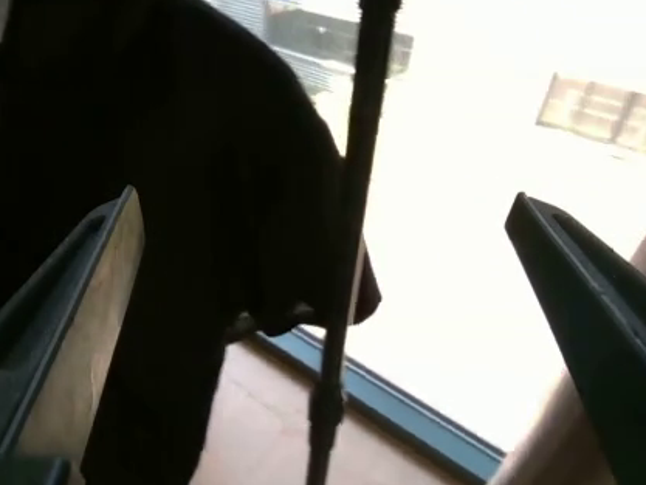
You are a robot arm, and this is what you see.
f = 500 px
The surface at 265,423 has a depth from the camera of 4.1ft.
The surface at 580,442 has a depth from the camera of 2.5ft.
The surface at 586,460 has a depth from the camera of 2.5ft.
